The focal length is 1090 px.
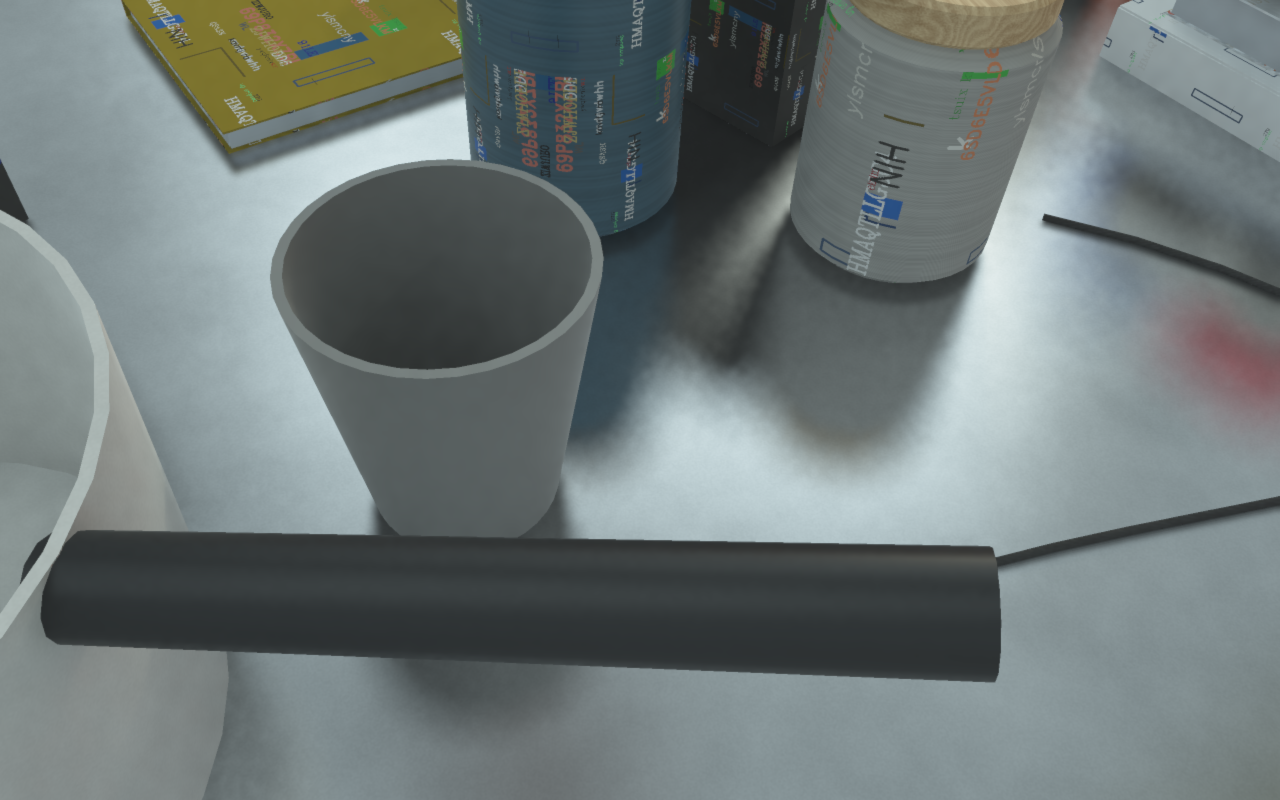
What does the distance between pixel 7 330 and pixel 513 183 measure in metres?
0.14

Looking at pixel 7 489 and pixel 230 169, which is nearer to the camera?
pixel 7 489

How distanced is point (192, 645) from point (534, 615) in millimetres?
67

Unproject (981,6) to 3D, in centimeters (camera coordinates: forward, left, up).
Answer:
(34.4, -10.8, 12.4)

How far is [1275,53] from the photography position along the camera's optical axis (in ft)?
1.62

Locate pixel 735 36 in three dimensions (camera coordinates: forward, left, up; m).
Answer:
(0.468, -0.041, 0.156)

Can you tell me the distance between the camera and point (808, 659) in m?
0.17

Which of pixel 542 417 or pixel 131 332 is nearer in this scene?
pixel 542 417

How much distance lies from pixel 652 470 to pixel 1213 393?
0.21 metres

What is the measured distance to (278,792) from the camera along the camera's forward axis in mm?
289

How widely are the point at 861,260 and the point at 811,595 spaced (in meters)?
0.27

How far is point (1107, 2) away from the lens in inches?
23.23

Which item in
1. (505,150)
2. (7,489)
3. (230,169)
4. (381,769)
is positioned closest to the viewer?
(381,769)

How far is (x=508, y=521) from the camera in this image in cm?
33.2

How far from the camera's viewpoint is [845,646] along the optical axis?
172 mm

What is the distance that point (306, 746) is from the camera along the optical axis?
29.7 centimetres

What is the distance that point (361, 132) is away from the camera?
484mm
